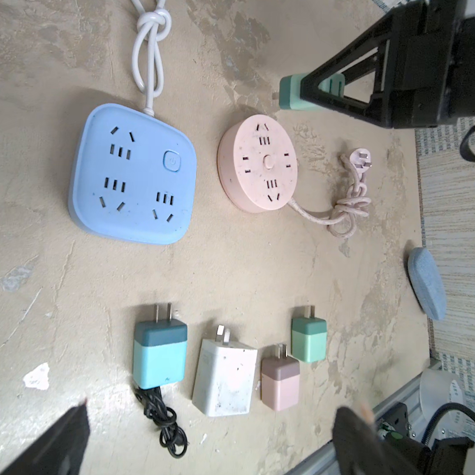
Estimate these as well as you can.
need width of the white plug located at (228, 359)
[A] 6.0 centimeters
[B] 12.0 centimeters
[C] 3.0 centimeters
A

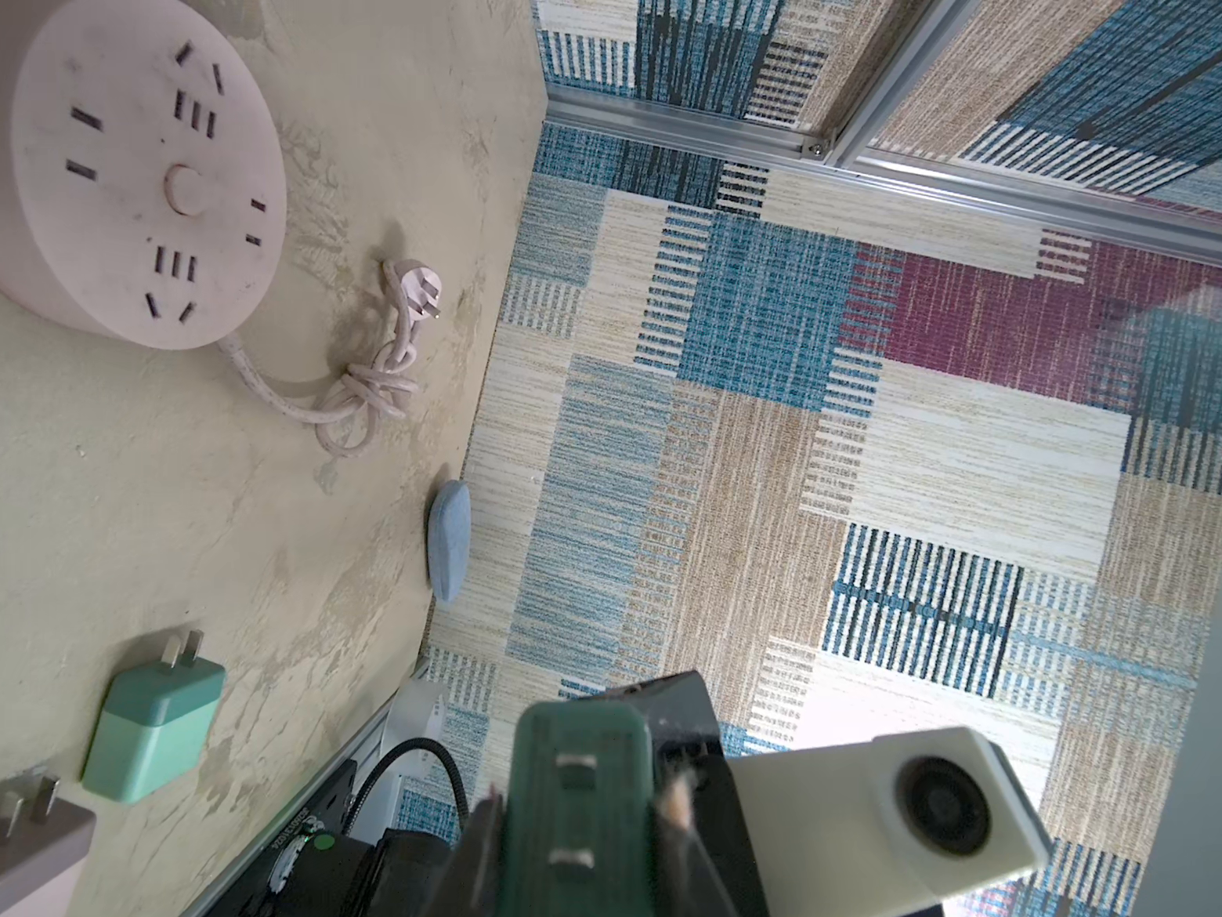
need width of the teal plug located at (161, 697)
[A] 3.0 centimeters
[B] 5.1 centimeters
B

